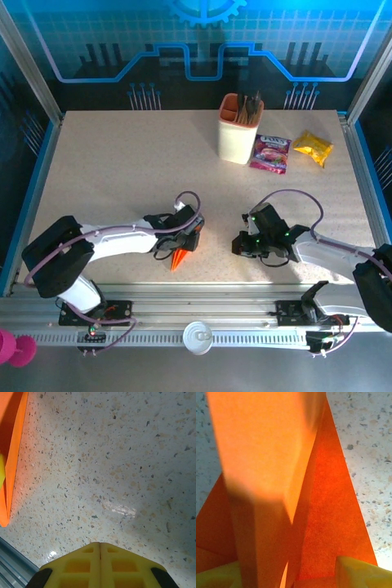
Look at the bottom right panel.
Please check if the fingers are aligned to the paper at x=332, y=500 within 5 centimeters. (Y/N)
Y

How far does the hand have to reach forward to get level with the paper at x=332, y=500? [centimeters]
3.0 centimeters

